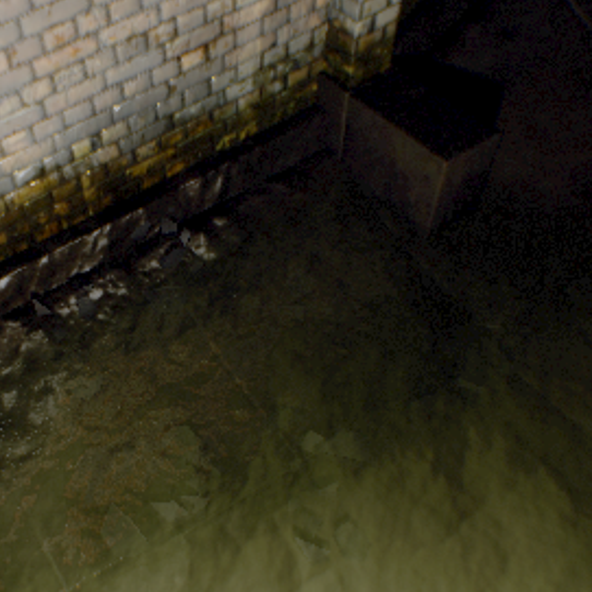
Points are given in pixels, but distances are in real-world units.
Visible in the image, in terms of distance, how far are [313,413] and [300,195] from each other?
1294mm

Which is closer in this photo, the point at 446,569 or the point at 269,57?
the point at 446,569

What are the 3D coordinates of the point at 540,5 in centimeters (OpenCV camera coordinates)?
(123, -151, 433)

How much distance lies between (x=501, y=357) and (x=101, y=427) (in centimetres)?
209

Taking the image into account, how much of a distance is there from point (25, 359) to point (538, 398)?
103 inches

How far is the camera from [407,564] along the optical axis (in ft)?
10.5

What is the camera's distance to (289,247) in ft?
13.2

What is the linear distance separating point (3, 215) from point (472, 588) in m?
2.74

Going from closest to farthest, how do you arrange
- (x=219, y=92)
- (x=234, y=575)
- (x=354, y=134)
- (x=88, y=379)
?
(x=234, y=575), (x=88, y=379), (x=219, y=92), (x=354, y=134)

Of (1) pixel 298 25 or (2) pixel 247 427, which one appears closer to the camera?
(2) pixel 247 427

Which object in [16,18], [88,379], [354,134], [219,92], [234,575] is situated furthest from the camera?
[354,134]

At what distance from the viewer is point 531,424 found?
3.72 meters

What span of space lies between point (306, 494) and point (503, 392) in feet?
3.81

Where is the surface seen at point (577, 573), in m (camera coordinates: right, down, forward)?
(1.18, 1.22, 3.24)

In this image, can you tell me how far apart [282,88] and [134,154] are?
913mm

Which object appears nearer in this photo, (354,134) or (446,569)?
(446,569)

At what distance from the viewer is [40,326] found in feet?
11.3

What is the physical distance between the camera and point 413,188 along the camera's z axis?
384cm

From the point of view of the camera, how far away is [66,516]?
3.09 metres

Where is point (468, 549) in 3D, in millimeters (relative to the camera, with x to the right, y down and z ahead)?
(751, 1155, 3273)

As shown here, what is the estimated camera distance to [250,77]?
374cm

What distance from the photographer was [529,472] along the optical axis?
11.6ft

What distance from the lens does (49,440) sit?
329 centimetres
